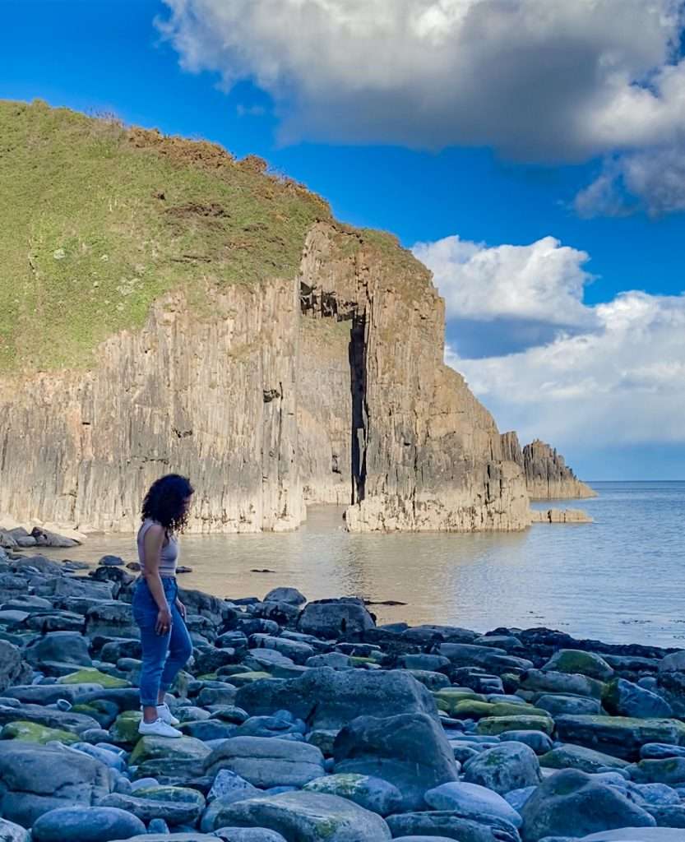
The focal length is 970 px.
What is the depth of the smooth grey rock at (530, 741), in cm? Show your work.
Endpoints: (504, 732), (550, 750)
Physical span ≈ 36.0 cm
Span in the image = √((550 − 504)² + (750 − 732)²) = 49 px
Depth = focal length × physical span / span in the image = 970 × 36.0 / 49 = 712.7 cm
